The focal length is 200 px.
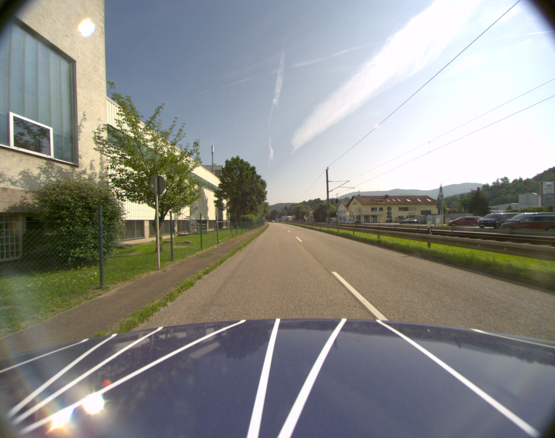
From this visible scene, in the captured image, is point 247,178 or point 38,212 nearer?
point 38,212

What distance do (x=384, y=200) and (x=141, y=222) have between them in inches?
2788

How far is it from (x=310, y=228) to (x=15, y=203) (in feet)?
96.4

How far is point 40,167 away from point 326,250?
446 inches

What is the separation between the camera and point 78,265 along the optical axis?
5.87 metres

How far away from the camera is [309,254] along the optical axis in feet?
30.5

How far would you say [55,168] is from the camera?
6658 mm

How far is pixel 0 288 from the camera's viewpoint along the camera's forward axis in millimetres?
4565

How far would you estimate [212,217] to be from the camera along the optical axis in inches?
1342

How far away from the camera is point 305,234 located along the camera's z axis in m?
20.9

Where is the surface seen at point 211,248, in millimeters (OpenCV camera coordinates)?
(-3763, 1685, 11259)

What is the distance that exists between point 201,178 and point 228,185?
4.95m

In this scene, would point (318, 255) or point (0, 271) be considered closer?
point (0, 271)

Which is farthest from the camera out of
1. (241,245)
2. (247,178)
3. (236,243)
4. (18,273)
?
(247,178)

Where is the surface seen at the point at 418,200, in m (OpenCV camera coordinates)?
(49.32, -6.51, 68.22)

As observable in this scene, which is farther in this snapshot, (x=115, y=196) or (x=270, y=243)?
(x=270, y=243)

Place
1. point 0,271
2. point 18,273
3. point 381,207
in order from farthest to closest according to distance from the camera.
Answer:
point 381,207 > point 18,273 > point 0,271

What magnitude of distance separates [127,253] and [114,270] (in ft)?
16.7

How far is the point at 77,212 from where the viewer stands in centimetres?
564

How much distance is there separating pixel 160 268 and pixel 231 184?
22404 millimetres

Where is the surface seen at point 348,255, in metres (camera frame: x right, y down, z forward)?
(3.20, 1.64, 8.76)

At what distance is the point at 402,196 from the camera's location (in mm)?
71244

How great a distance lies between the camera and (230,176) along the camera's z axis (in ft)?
91.3
